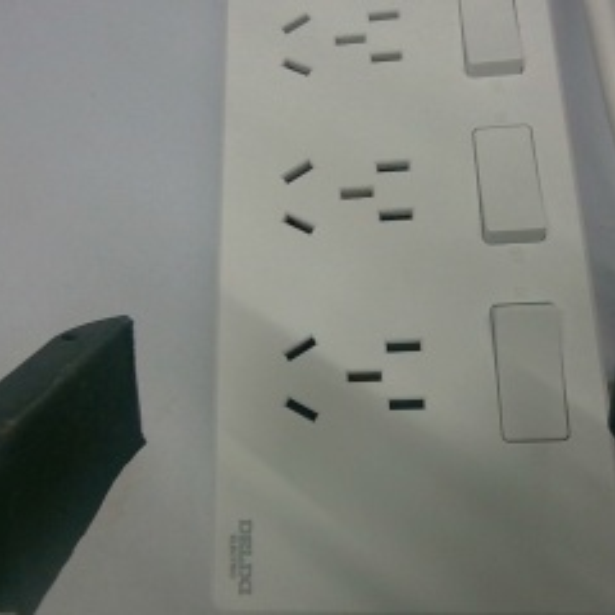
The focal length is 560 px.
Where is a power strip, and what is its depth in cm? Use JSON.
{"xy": [418, 462], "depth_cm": 11.9}
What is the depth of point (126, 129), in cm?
18.0
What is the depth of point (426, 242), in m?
0.131
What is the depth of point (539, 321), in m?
0.121
